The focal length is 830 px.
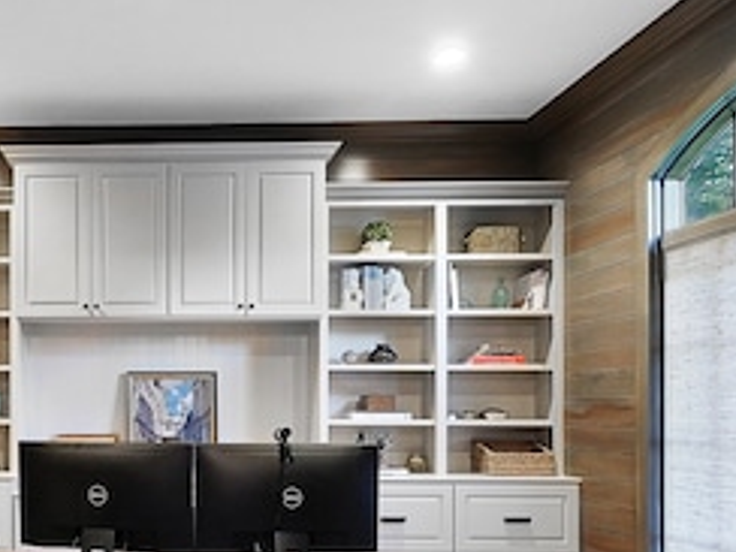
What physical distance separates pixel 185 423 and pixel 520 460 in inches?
69.6

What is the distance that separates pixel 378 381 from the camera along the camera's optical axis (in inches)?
192

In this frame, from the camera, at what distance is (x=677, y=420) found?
399 centimetres

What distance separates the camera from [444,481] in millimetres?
4395

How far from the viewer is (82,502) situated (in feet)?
7.22

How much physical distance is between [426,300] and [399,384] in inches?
19.5

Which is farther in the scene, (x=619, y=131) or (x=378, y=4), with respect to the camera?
(x=619, y=131)

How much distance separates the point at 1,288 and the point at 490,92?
9.06ft

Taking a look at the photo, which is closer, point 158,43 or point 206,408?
point 158,43

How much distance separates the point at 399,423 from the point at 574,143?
169 centimetres

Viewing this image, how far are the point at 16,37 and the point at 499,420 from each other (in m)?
3.06

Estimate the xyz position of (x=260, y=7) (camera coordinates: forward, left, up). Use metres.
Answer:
(3.46, 0.45, 1.04)

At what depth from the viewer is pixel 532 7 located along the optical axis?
12.4 feet

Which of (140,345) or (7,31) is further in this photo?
(140,345)

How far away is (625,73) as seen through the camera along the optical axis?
4383 mm

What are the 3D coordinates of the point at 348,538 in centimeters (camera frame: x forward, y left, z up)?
(237, 6, -75)

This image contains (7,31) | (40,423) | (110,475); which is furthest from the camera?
(40,423)

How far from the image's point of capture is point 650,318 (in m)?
4.14

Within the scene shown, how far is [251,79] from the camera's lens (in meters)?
4.15

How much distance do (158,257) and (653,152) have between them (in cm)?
231

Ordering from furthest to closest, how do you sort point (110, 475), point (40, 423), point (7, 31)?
point (40, 423) > point (7, 31) > point (110, 475)

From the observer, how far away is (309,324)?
4.71 meters

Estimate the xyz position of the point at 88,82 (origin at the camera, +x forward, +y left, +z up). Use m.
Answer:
(3.98, 1.35, 0.94)
